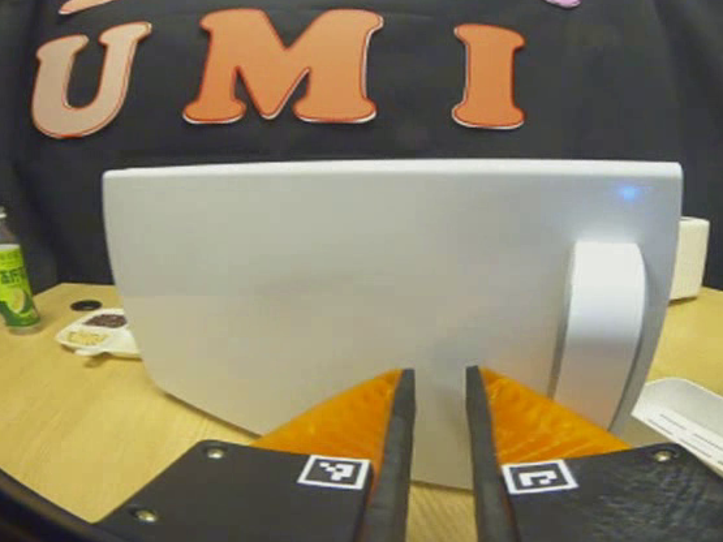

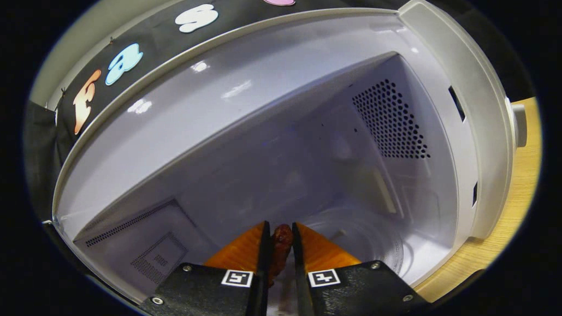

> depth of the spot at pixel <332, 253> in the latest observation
8.5 centimeters
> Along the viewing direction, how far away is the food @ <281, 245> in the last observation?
10.8 centimeters
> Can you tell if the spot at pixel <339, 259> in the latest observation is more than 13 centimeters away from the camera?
no
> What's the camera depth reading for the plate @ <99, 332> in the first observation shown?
48.0 centimeters
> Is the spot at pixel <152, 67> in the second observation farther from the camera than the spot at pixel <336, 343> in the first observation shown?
yes
